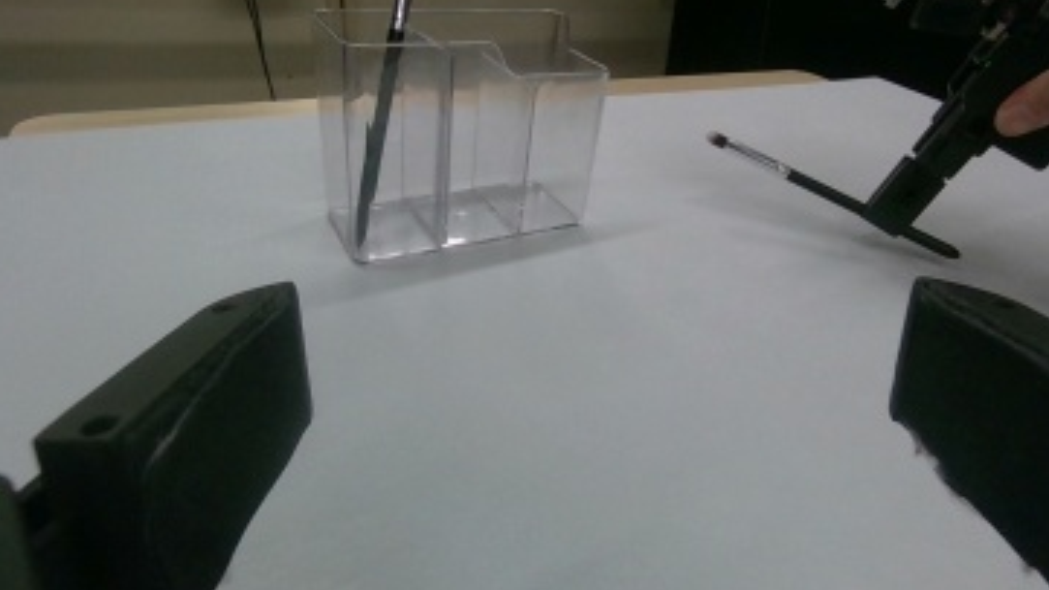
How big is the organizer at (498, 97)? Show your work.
Actual size ≈ 12.9 cm
Edge pixels: (323, 135), (597, 135)
Size in pixels = 597 − 323 = 274 px
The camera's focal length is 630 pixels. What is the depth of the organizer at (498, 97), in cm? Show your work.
Distance = focal length × actual size / size in pixels = 630 × 12.9 / 274 = 29.7 cm
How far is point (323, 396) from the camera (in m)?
0.223
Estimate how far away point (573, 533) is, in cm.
18.8
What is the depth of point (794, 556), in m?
0.189
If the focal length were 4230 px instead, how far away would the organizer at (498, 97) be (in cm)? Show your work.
Distance = focal length × actual size / size in pixels = 4230 × 12.9 / 274 = 199.1 cm
